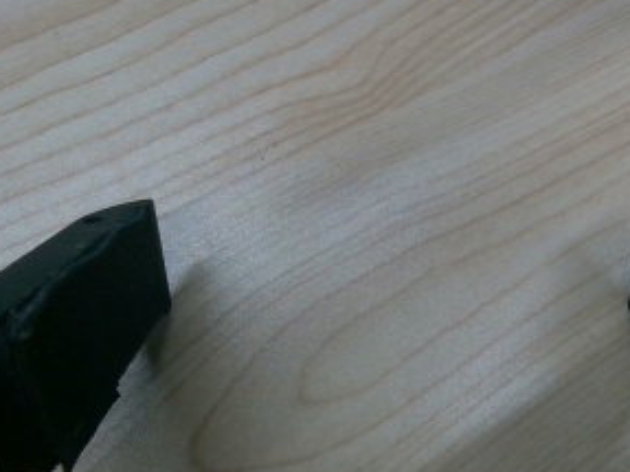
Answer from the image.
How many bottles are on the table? None.
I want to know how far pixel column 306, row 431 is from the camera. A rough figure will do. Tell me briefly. Roughly 0.10 meters.
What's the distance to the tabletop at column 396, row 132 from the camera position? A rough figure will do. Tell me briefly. Around 0.11 meters.
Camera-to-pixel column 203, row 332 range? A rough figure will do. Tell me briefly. 0.11 meters.
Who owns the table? Can't tell from the photo.
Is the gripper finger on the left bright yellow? No, it's black.
